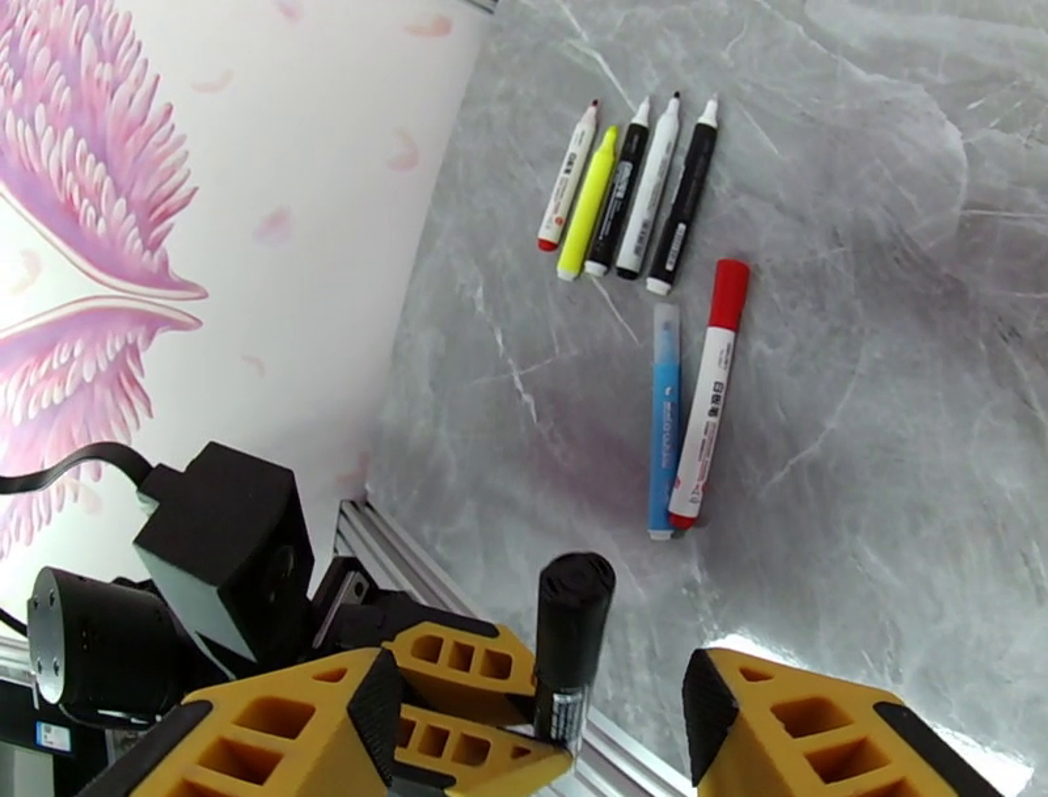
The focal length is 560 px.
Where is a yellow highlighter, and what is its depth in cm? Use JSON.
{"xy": [598, 176], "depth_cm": 37.0}
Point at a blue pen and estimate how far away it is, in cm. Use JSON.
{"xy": [667, 313], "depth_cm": 31.2}
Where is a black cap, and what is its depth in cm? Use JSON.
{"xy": [577, 582], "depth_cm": 10.3}
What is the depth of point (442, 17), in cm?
60.5
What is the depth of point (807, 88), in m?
0.252
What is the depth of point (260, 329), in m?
0.587
